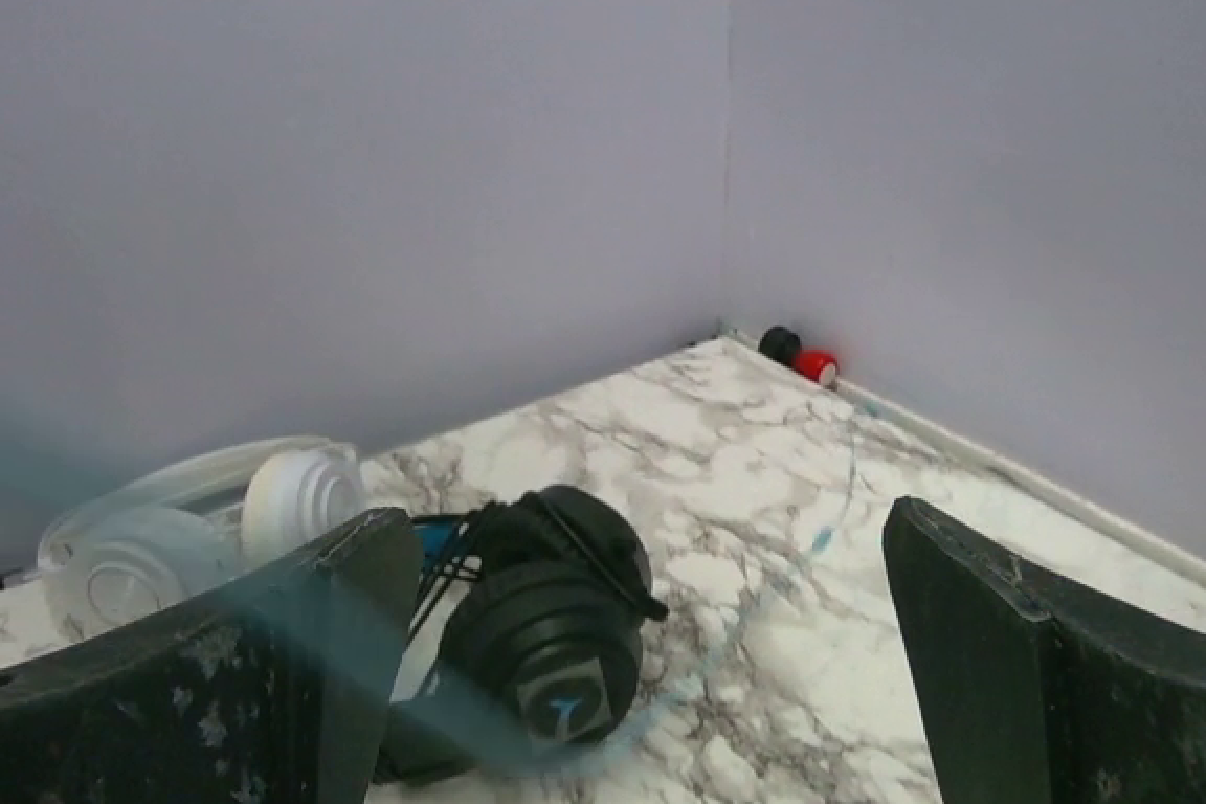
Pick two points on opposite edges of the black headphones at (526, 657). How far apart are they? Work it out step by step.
True size ≈ 14.6 cm
Endpoints: (508, 770), (554, 487)
Size in pixels = √((554 − 508)² + (770 − 487)²) = 287 px
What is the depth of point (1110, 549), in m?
0.573
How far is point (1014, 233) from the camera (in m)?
0.604
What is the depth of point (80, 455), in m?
0.572
